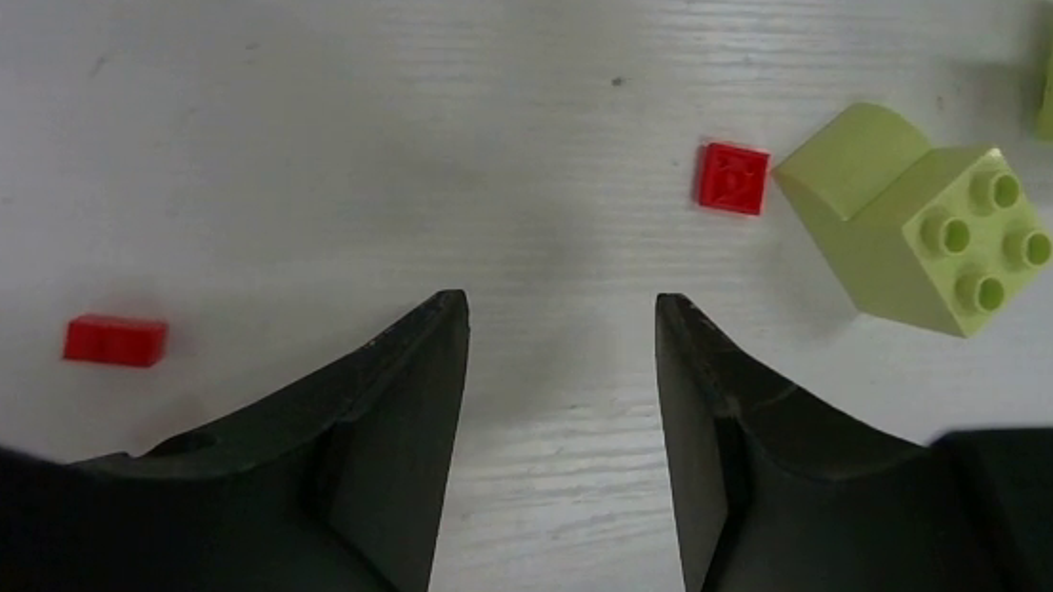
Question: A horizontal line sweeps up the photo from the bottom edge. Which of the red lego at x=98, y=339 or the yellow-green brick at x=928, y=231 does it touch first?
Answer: The red lego

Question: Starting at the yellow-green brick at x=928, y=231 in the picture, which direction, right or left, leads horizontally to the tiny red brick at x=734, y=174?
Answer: Left

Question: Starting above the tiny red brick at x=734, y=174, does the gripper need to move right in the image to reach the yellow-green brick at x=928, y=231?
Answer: Yes

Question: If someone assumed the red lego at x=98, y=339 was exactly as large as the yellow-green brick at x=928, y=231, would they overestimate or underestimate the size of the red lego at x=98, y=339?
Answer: Overestimate

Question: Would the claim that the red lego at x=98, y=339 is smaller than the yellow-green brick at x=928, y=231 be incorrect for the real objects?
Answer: No

